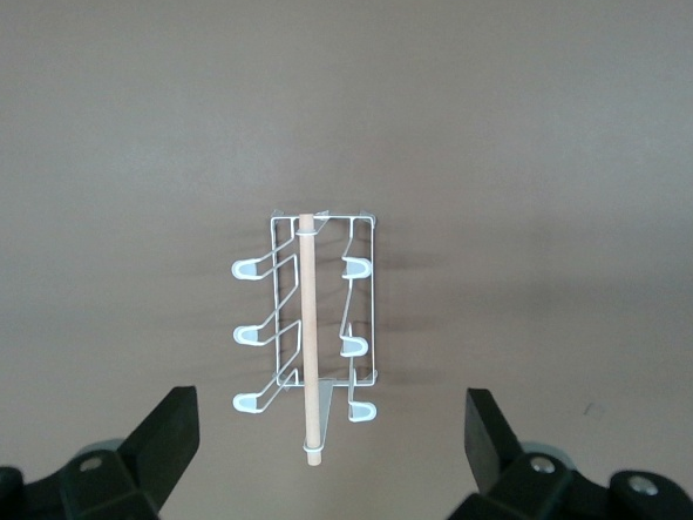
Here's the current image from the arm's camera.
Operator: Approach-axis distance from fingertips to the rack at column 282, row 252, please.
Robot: 17.1 inches
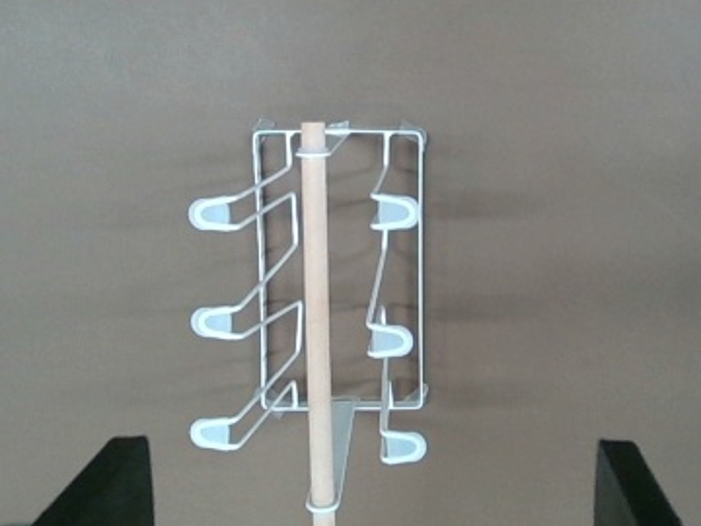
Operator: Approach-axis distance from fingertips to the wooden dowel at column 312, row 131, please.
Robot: 10.4 inches
